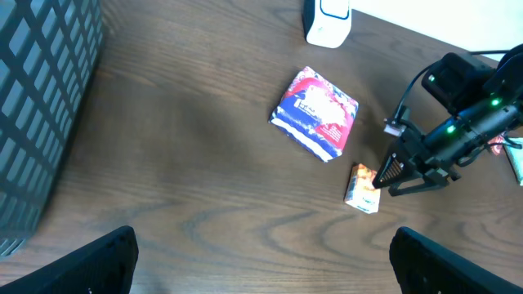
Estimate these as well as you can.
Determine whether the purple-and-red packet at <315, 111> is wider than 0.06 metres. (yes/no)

yes

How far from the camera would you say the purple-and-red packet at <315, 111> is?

18.3 inches

